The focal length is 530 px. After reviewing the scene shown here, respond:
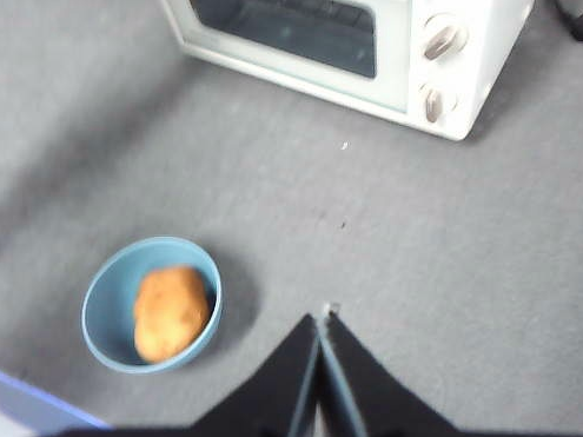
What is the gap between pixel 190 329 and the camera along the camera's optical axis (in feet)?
1.493

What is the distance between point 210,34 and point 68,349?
36.8cm

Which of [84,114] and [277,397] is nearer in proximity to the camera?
[277,397]

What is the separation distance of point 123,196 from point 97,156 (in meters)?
0.070

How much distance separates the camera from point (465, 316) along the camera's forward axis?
0.472 meters

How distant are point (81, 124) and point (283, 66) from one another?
256mm

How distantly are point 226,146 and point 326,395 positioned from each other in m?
0.521

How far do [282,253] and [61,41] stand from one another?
45.5 centimetres

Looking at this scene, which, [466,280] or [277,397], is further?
[466,280]

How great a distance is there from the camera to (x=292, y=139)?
0.602 metres

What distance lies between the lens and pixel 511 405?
429 mm

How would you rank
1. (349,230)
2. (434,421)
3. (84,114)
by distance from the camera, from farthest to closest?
(84,114)
(349,230)
(434,421)

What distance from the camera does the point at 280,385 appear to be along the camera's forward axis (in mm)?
92

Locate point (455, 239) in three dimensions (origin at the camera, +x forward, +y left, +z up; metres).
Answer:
(0.511, -0.160, -0.021)

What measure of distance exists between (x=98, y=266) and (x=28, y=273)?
0.237 feet

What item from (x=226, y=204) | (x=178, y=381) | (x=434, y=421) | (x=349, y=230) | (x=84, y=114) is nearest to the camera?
(x=434, y=421)

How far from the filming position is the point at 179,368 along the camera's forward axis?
49.2 centimetres

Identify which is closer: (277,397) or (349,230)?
(277,397)

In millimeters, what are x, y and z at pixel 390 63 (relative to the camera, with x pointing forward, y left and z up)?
(501, -94, 148)

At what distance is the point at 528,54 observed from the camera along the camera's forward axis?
2.016 ft

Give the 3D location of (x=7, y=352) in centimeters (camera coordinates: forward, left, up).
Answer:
(52.3, 26.9, -12.8)

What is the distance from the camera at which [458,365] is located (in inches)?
17.80

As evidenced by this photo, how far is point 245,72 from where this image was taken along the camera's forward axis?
63.7cm
